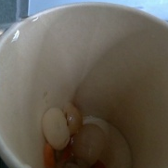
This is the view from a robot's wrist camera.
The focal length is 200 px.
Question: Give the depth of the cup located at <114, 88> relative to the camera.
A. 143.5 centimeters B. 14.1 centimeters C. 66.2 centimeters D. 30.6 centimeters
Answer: B

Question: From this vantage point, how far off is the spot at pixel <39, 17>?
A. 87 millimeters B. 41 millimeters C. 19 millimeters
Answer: A

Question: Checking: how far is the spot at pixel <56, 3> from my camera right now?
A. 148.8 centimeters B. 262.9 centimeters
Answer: A

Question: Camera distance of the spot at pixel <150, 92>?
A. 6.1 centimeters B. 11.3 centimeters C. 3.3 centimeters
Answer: B

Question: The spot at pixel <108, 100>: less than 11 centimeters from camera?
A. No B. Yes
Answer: A

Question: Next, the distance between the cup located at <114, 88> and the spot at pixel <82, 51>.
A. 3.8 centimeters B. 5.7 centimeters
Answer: A

